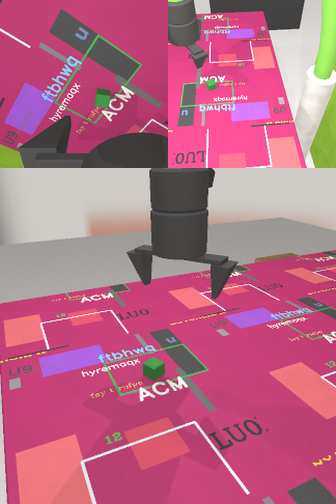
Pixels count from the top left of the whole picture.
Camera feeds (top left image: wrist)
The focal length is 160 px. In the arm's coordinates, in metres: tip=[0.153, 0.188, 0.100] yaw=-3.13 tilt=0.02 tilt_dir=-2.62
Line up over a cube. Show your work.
Cube: pixel (102, 98)
Spot straight below the gripper: (113, 73)
Gap right in the image ≈ -0.019 m
Gap up in the image ≈ -0.034 m
Image right, in the arm's axes = (cos(yaw), sin(yaw)) = (cos(-3.13), sin(-3.13)) = (-1.000, -0.012)
Image up, in the arm's axes = (-sin(yaw), cos(yaw)) = (0.012, -1.000)
Move = gap right * image right + gap up * image up = -0.019 * (-1.000, -0.012) + (-0.034) * (0.012, -1.000) = (0.019, 0.034) m
Goal = tip + move = (0.153, 0.188) + (0.019, 0.034) = (0.172, 0.222) m
Distance to move = sqrt(0.019^2 + 0.034^2) = 0.039 m
Already lined up (within 0.02 m)? 0.039 >= 0.02, so no
